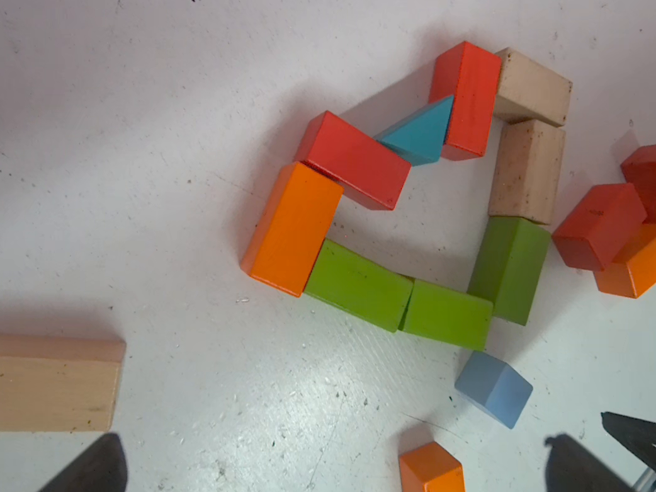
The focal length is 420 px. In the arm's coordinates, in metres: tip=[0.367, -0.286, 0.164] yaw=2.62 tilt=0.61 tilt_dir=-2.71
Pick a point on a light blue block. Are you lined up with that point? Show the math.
Light blue block: at (492, 384)
Spot straight below the gripper: (229, 323)
Gap right in the image ≈ 0.160 m
Gap up in the image ≈ -0.046 m
Image right, in the arm's axes = (cos(yaw), sin(yaw)) = (cos(2.62), sin(2.62)) = (-0.867, 0.498)
Image up, in the arm's axes = (-sin(yaw), cos(yaw)) = (-0.498, -0.867)
Move = gap right · image right + gap up · image up = 0.160 · (-0.867, 0.498) + (-0.046) · (-0.498, -0.867) = (-0.116, 0.120) m
Goal = tip + move = (0.367, -0.286) + (-0.116, 0.120) = (0.251, -0.166) m
Distance to move = √((-0.116)² + 0.120²) = 0.167 m
Lined up (within 0.02 m)? 0.167 ≥ 0.02, so no
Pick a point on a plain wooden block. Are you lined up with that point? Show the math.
Plain wooden block: at (34, 384)
Spot straight below the gripper: (229, 323)
Gap right in the image ≈ -0.084 m
Gap up in the image ≈ -0.011 m
Image right, in the arm's axes = (cos(yaw), sin(yaw)) = (cos(2.62), sin(2.62)) = (-0.867, 0.498)
Image up, in the arm's axes = (-sin(yaw), cos(yaw)) = (-0.498, -0.867)
Move = gap right · image right + gap up · image up = -0.084 · (-0.867, 0.498) + (-0.011) · (-0.498, -0.867) = (0.078, -0.032) m
Goal = tip + move = (0.367, -0.286) + (0.078, -0.032) = (0.445, -0.318) m
Distance to move = √(0.078² + (-0.032)²) = 0.084 m
Lined up (within 0.02 m)? 0.084 ≥ 0.02, so no
